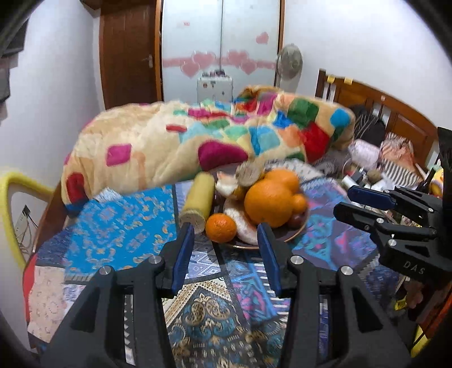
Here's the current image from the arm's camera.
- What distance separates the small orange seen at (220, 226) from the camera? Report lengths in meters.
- about 0.192 meters
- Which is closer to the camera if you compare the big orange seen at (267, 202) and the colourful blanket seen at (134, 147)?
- the big orange
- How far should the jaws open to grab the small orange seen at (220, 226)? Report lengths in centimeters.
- about 3.6 centimeters
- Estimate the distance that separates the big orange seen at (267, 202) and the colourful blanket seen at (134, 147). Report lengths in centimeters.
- about 47.0 centimeters
